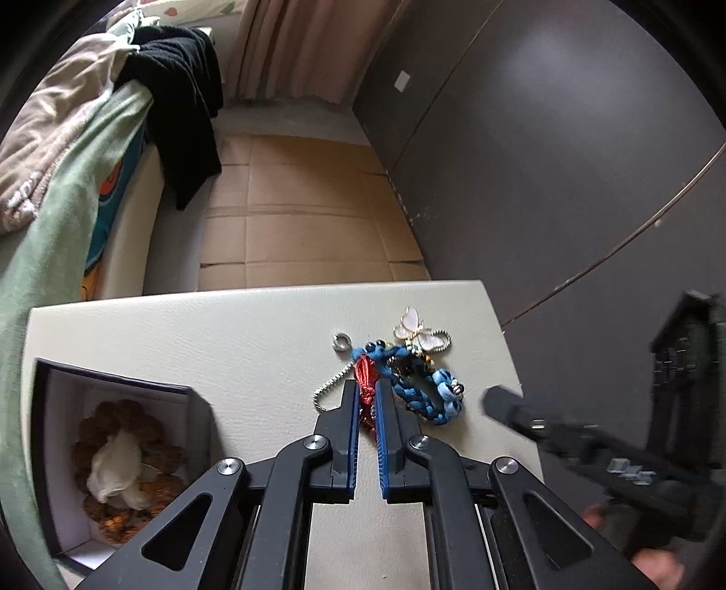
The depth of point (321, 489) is 6.6 cm.
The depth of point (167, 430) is 11.8 cm.
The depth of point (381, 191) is 100.0 cm.
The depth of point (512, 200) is 56.3 cm.
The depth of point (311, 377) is 17.9 cm.
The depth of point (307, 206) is 84.1 cm.
